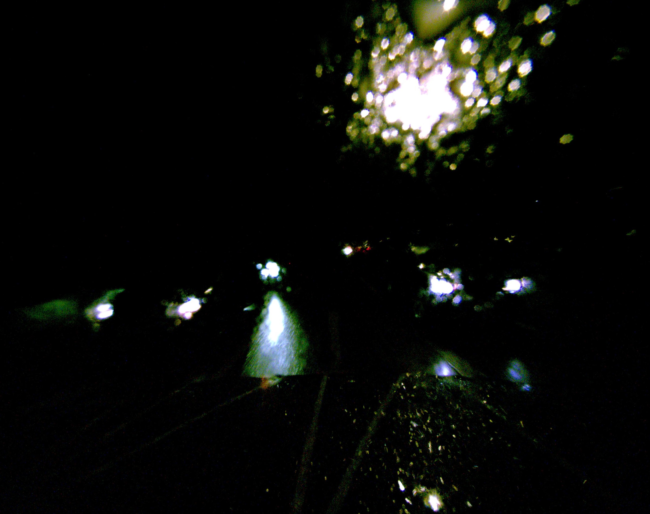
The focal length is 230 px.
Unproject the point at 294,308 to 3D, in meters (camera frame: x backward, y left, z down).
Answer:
(-7.04, 0.99, 1.52)

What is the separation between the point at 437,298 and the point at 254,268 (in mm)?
4841

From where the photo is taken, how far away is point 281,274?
11.7 metres

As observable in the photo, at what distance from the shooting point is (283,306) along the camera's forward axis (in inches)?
292

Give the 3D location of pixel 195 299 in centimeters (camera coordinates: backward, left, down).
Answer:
(-381, 217, 66)

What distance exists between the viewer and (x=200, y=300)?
3.88 metres

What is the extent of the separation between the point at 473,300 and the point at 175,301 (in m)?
5.34

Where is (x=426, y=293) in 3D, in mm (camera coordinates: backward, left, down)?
(-4715, -2080, 703)

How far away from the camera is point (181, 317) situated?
3733 mm

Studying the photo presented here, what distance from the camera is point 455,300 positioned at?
4.47m

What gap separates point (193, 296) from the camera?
3760 millimetres

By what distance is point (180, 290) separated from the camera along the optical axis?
13.7ft

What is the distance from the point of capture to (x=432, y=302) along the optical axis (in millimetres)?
4656

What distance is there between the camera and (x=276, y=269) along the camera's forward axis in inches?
435
